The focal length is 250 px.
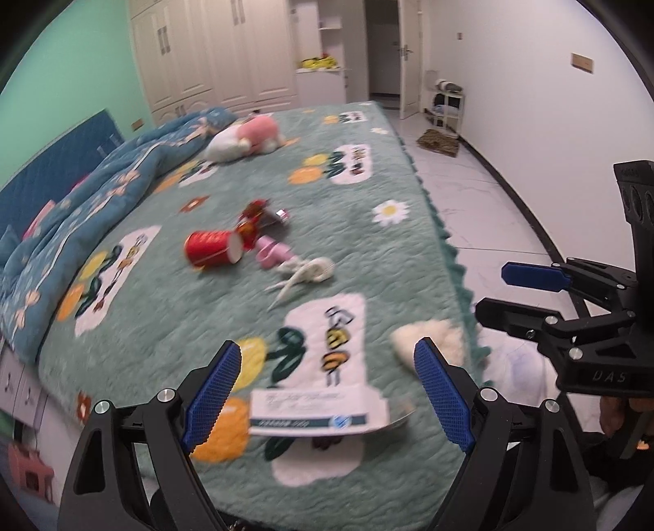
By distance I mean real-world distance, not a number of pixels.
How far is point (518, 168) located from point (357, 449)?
75.85 inches

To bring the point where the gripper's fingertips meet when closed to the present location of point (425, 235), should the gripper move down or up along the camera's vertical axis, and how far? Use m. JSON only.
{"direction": "up", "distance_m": 0.109}

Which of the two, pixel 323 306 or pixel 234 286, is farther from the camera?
pixel 234 286

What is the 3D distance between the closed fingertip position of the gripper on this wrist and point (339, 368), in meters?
0.157

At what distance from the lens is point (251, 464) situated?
21.8 cm

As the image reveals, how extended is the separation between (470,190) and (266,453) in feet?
6.038

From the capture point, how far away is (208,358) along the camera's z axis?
0.298 meters

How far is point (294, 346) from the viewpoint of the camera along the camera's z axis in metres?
0.296

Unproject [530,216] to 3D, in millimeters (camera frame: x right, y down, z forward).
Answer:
(1326, -419, 1198)

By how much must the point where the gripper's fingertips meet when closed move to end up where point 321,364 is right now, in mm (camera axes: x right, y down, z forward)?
(-6, 61, 148)

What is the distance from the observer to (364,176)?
54.6 cm

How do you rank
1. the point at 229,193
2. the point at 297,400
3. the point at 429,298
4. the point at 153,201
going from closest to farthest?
the point at 297,400, the point at 429,298, the point at 229,193, the point at 153,201

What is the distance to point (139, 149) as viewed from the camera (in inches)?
37.35

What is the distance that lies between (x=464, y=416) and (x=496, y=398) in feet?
0.048

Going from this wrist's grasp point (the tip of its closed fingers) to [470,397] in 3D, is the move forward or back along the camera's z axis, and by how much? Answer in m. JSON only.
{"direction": "back", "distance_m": 0.059}

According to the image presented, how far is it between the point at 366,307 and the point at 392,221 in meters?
0.184

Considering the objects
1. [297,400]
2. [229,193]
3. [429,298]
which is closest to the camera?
[297,400]

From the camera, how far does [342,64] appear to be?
6.270 ft

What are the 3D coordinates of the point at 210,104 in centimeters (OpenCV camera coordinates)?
(-112.6, -171.2, 180.1)

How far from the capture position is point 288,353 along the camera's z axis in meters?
0.291

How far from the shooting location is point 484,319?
0.406 feet

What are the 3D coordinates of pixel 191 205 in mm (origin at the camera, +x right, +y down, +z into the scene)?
(-364, -204, 591)

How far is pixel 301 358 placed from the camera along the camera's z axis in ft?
0.925

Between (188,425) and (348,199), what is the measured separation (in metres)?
0.478

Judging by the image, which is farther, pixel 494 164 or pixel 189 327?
pixel 494 164

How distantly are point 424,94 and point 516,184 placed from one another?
8.285 ft

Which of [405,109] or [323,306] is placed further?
[405,109]
